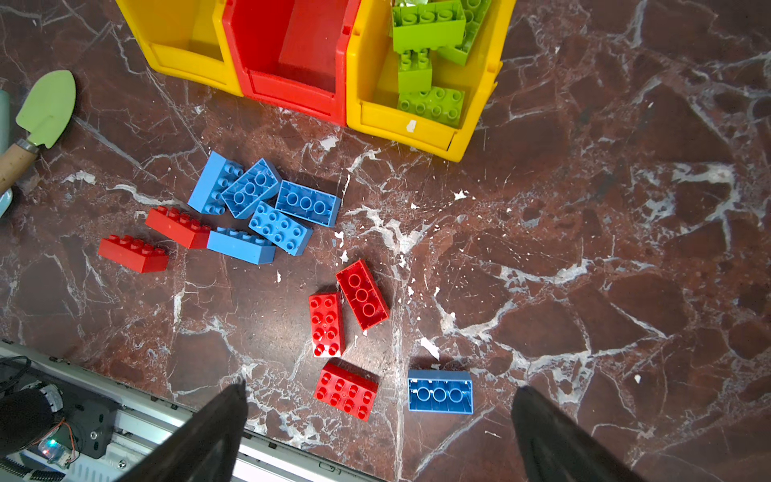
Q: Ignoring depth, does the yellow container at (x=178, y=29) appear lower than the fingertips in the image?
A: no
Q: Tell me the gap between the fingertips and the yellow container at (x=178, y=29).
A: 42.7 cm
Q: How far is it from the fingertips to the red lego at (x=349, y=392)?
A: 22.1 cm
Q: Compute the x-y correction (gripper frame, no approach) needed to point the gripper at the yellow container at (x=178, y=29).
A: left 22.5 cm; up 15.4 cm
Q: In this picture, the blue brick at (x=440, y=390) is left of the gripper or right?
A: right
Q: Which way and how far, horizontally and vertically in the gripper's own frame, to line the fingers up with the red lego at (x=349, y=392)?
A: left 2.5 cm; down 17.6 cm
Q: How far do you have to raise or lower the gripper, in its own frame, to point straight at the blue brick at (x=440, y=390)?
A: down 16.8 cm
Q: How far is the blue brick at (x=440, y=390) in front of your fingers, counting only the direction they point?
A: 12.6 cm
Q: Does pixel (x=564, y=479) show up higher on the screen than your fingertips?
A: no
